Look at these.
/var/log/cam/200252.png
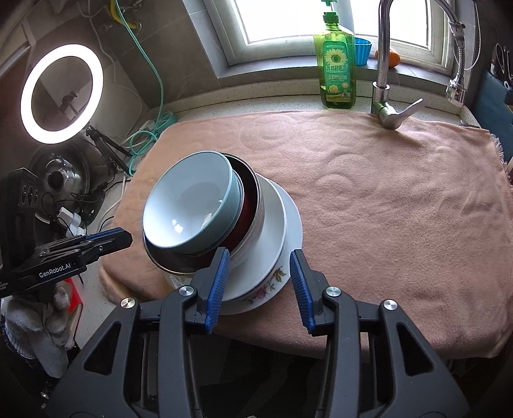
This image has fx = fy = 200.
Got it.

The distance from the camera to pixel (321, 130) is 34.8 centimetres.
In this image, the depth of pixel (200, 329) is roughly 6.5 centimetres.
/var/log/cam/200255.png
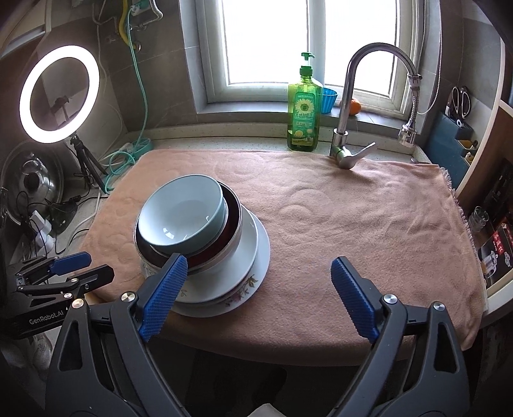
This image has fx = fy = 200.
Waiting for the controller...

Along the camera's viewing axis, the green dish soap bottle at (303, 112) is 46.3 centimetres out.
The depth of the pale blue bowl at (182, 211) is 24.6 centimetres.
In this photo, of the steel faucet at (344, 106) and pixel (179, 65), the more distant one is pixel (179, 65).
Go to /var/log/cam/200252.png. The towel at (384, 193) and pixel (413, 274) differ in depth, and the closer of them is pixel (413, 274).
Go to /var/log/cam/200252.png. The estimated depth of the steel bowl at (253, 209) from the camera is 17.6 centimetres.
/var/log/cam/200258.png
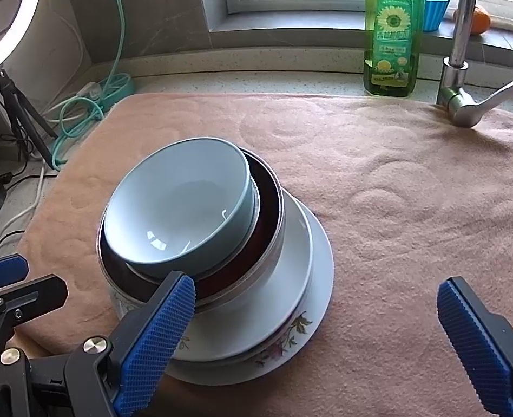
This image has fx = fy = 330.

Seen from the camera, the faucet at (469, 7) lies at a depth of 29.3 centimetres.
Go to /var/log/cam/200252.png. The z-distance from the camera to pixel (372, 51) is 38.3 centimetres.
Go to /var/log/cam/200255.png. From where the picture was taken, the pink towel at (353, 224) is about 32.9 centimetres away.
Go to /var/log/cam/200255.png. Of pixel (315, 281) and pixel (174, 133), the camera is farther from pixel (174, 133).
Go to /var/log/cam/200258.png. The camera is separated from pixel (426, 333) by 24.0 centimetres.
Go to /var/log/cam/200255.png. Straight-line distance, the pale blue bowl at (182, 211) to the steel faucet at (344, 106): 39.3 centimetres.
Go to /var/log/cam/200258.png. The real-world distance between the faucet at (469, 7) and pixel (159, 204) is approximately 41.3 centimetres.
